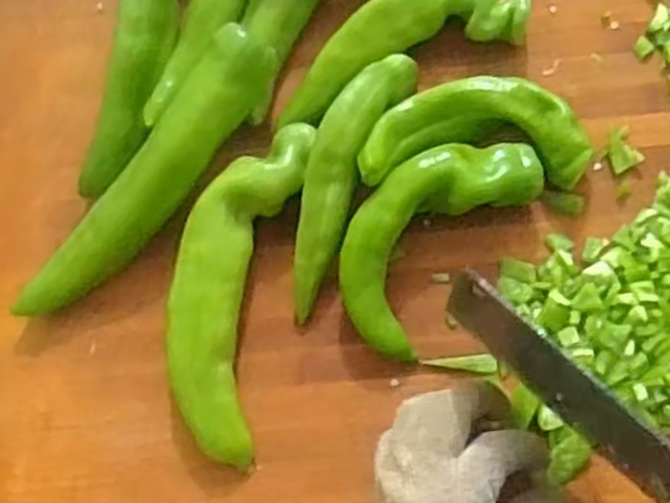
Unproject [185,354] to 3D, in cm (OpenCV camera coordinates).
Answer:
(-8.3, 5.7, 48.2)

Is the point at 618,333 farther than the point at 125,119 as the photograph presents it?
No

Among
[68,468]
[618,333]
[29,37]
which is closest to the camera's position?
[618,333]

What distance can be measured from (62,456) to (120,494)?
0.139 feet

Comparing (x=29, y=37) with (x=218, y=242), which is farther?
(x=29, y=37)

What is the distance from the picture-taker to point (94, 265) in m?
0.514

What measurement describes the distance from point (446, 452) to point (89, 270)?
23.7 cm

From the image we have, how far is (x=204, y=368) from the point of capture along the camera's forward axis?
48.2 cm

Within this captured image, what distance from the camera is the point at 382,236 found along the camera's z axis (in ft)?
1.556

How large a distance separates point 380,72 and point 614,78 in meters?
0.157

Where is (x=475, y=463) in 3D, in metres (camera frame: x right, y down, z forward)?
(0.071, 0.106, 0.417)

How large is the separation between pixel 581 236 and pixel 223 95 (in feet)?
0.758

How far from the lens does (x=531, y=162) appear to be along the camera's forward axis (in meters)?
0.483

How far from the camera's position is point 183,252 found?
1.637 feet

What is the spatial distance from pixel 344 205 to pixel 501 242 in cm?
10.2

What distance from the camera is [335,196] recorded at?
1.607 ft

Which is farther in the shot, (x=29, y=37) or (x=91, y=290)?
(x=29, y=37)

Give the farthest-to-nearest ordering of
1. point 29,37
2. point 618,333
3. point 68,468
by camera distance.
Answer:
point 29,37 > point 68,468 > point 618,333

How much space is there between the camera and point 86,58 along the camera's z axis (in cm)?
58.2

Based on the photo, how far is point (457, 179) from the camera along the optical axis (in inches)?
18.59

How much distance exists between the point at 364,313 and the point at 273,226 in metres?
0.084

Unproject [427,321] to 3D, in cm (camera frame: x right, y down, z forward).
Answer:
(5.6, 4.2, 50.6)

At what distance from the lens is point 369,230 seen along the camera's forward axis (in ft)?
1.552
